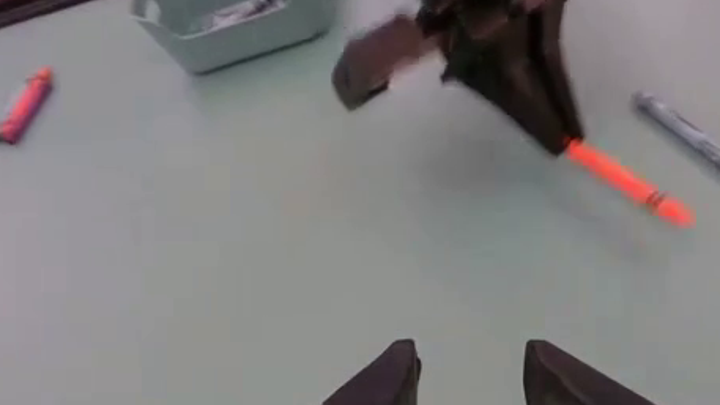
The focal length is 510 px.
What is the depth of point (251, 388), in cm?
27.2
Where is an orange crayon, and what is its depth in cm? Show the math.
Position in the image: (602, 164)
Opposite edges: (569, 145), (693, 224)
Size in the image = sqrt((693 - 569)**2 + (224 - 145)**2) = 147 px
Physical size ~ 8.1 cm
Distance = focal length * physical size / size in the image = 510 * 8.1 / 147 = 28.1 cm
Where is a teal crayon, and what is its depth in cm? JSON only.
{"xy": [648, 104], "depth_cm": 30.8}
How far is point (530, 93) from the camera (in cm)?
27.6
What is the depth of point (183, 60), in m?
0.413
